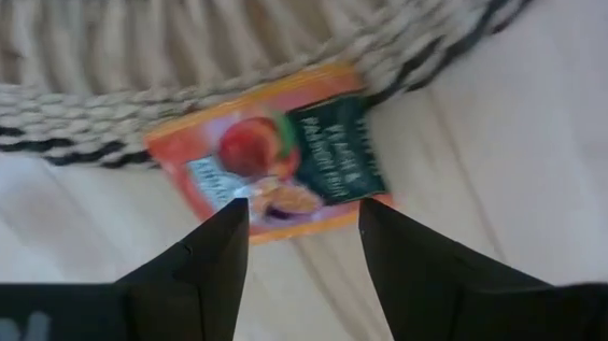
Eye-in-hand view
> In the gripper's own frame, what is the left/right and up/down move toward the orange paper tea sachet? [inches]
left: 0.4 inches and up: 0.6 inches
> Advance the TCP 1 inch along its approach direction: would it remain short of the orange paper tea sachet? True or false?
false
